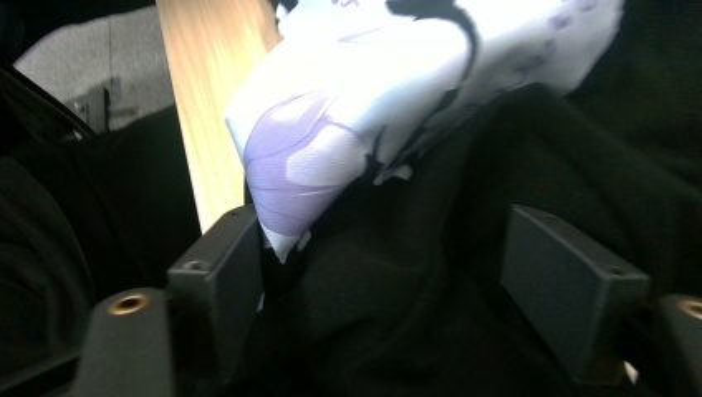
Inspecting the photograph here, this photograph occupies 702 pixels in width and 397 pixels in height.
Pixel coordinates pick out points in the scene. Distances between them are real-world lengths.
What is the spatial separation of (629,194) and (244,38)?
0.204m

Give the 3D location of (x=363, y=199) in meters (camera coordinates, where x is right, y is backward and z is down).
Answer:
(0.003, -0.093, 0.000)

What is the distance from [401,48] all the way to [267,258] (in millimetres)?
63

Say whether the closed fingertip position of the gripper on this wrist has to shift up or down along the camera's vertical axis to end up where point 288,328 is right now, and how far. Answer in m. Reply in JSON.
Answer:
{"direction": "down", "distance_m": 0.025}

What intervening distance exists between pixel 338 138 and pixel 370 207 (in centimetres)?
2.0

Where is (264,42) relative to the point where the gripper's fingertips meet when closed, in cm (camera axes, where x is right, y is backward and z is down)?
(-5.9, -9.5, -9.7)

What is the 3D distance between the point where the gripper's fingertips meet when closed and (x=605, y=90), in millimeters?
93

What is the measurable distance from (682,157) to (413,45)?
3.47 inches

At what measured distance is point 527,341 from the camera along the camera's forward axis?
0.088 metres

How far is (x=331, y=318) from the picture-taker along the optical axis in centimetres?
8.5

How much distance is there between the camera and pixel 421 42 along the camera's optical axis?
0.091m

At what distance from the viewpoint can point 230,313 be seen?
0.071 meters

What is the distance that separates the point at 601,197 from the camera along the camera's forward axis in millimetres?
92

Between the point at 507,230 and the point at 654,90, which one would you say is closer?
the point at 507,230

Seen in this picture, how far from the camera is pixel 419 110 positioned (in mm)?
94

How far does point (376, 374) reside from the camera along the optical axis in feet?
0.278

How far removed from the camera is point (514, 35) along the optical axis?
0.305 ft

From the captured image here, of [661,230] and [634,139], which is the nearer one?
[661,230]

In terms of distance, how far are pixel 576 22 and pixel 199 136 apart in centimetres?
16.2

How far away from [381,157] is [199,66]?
16.9cm

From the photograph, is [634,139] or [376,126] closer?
[376,126]

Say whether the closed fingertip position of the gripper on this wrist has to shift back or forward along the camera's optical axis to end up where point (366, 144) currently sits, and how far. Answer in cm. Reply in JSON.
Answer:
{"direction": "back", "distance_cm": 2.2}

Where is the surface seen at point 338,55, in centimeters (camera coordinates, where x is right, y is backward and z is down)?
(-0.3, -9.4, -3.8)

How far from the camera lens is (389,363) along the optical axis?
0.085 meters

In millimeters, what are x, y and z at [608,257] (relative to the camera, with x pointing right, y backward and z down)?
(50, -69, 11)
